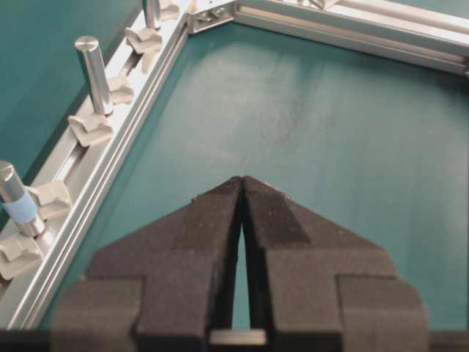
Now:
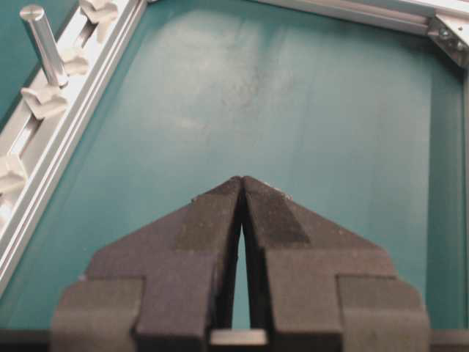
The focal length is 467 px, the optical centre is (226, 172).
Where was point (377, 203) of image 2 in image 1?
[415, 242]
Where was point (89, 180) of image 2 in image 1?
[129, 207]
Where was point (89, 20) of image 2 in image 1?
[134, 50]
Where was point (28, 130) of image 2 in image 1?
[73, 158]
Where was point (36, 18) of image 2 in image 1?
[90, 49]
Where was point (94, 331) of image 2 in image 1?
on the gripper
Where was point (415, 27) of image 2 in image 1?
[451, 66]
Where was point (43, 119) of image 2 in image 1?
[89, 146]
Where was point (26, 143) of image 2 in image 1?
[70, 170]
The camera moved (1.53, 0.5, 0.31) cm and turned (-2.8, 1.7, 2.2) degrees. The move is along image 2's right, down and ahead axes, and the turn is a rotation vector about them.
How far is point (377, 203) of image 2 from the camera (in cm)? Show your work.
Same point in image 1: (415, 242)
Lens distortion: small
Without the rotation = (415, 242) rotated by (2.8, -1.7, -2.2) degrees = (400, 211)
Parallax in x = 400 - 377 = 23 px
Pixels from centre = 400 - 226 = 174 px
Depth = (focal length × move right - pixels from centre × move ahead) / parallax = (467 × 1.53 - 174 × 0.31) / 23 = (714.51 - 53.94) / 23 = 660.57 / 23 = 28.7 cm
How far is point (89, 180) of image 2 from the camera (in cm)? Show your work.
Same point in image 1: (129, 207)
Lens distortion: small
Without the rotation = (129, 207) rotated by (2.8, -1.7, -2.2) degrees = (116, 188)
Parallax in x = 116 - 89 = 27 px
Pixels from centre = 116 - 226 = -110 px
Depth = (focal length × move right - pixels from centre × move ahead) / parallax = (467 × 1.53 - (-110) × 0.31) / 27 = (714.51 - (-34.1)) / 27 = 748.61 / 27 = 27.7 cm
